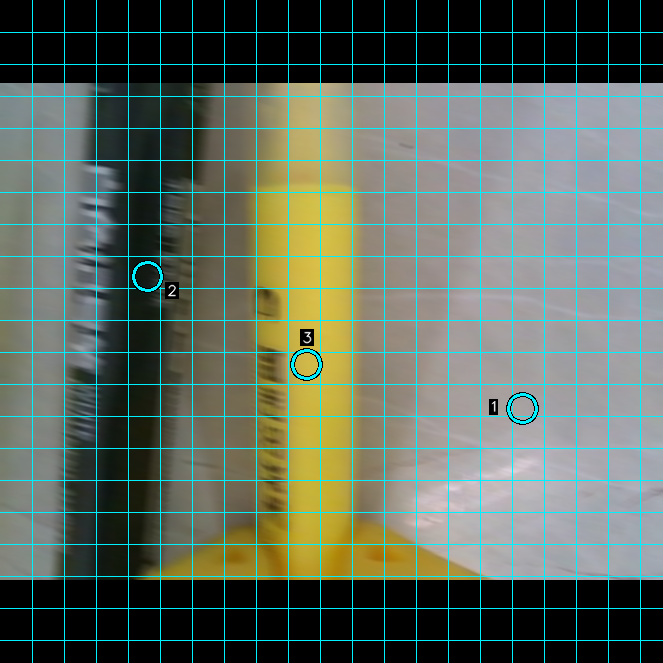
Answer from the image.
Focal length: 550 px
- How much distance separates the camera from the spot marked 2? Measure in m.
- 0.072 m
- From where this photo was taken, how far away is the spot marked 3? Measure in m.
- 0.073 m
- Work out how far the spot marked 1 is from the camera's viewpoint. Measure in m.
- 0.095 m
